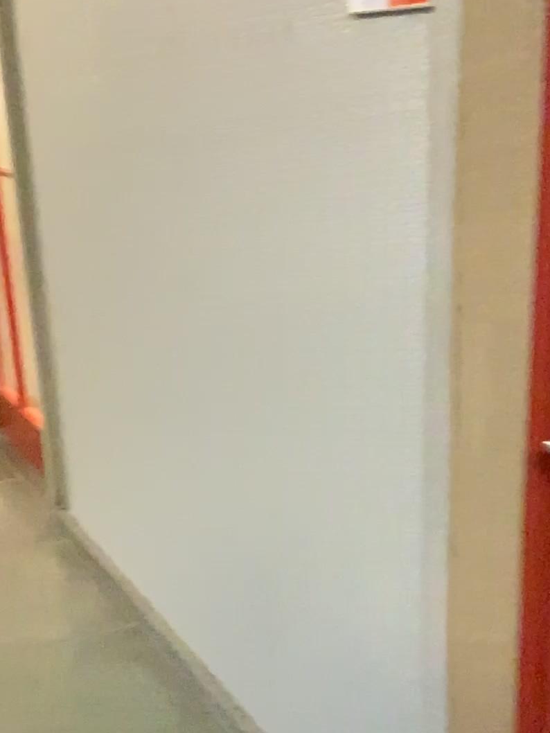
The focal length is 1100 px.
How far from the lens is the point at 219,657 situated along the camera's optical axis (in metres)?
2.55

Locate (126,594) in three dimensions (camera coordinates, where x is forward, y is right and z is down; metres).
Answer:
(3.15, -0.43, 0.65)

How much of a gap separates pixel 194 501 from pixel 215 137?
859 millimetres

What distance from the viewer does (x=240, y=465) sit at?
228cm

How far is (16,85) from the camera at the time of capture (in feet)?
11.5

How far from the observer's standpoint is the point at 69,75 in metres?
2.98

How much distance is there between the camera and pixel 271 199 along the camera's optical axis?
1.97 metres

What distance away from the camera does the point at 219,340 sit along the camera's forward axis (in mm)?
2288

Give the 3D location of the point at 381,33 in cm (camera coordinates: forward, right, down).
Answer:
(157, 15, -46)

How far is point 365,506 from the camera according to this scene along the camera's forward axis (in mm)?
1811

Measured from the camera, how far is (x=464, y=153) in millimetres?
1402

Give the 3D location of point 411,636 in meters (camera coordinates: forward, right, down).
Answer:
(1.71, 0.22, 0.43)

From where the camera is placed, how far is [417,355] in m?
1.58
